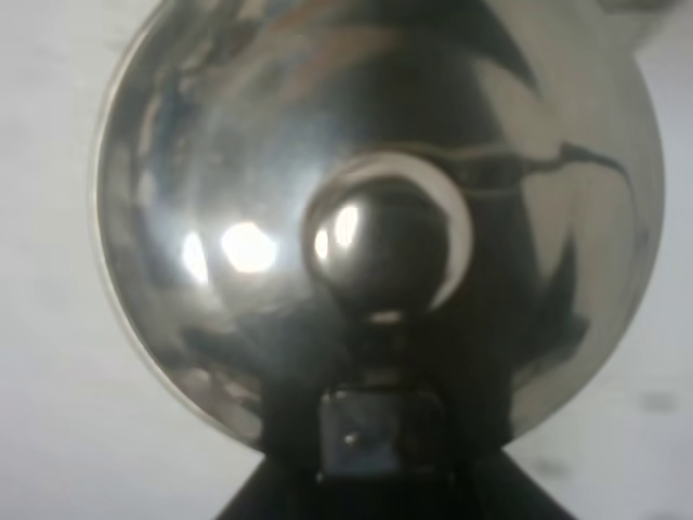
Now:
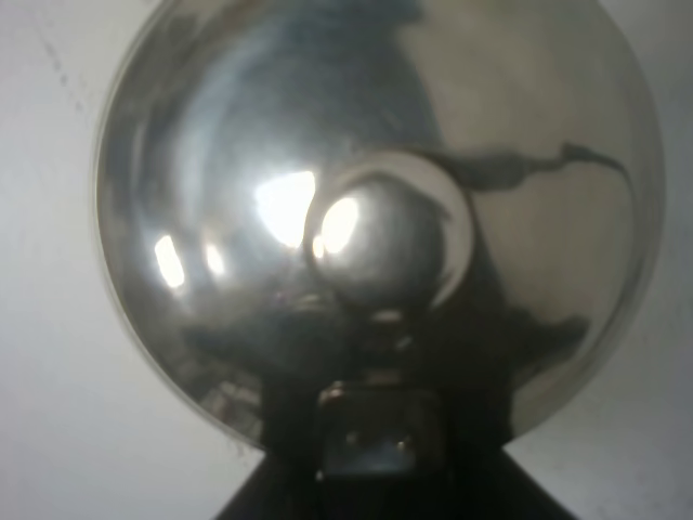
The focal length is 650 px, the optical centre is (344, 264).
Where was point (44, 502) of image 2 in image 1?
out of view
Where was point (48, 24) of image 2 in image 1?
out of view
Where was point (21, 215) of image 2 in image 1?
out of view
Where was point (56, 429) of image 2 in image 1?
out of view
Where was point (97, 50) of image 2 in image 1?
out of view
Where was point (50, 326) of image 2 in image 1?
out of view
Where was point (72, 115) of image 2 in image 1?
out of view
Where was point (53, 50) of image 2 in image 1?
out of view
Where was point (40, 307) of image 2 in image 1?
out of view
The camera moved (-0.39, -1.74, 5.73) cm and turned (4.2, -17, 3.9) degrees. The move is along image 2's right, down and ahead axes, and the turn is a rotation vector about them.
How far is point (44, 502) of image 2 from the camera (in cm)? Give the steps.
Same point in image 1: out of view, so can't triangulate
Depth ~ 17.5 cm
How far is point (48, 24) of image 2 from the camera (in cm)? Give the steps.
Same point in image 1: out of view, so can't triangulate
Depth ~ 15.8 cm
